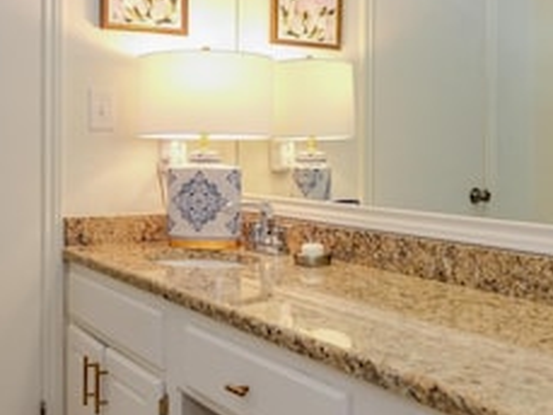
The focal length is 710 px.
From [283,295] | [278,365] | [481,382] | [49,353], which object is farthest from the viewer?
[49,353]

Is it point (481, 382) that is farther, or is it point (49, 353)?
point (49, 353)

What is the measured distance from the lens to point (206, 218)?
2.09 metres

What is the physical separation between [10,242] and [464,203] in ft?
4.21

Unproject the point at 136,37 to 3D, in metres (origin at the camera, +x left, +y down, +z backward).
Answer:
(0.46, -0.55, -2.22)

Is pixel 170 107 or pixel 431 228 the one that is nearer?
pixel 431 228

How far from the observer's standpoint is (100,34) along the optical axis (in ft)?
7.08

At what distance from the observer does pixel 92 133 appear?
2.17 m

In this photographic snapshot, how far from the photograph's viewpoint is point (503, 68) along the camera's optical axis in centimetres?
157

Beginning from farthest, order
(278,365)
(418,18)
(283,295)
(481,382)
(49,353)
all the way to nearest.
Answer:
(49,353)
(418,18)
(283,295)
(278,365)
(481,382)

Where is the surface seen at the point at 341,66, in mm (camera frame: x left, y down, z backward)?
(-177, -406, -2013)

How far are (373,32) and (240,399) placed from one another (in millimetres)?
1060

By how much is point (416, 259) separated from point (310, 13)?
2.73 feet

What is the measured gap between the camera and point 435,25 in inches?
68.7

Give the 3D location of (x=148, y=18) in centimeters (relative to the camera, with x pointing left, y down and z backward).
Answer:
(42, -62, -223)

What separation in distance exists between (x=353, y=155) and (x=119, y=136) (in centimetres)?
77

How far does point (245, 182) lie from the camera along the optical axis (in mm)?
2391

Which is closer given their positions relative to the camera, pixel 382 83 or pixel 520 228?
pixel 520 228

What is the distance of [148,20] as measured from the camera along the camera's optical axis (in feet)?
7.31

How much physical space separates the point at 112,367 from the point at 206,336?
19.8 inches

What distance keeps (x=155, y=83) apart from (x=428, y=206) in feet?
2.88

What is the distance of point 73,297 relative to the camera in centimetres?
209

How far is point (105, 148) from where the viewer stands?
7.22 ft
